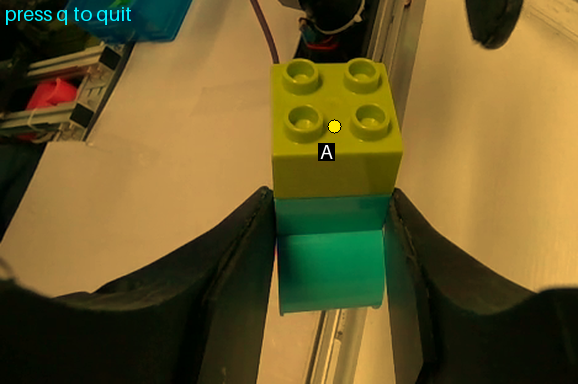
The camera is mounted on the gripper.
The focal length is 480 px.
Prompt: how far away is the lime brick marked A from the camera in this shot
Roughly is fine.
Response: 12 cm

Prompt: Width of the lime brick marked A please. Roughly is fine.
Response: 3 cm

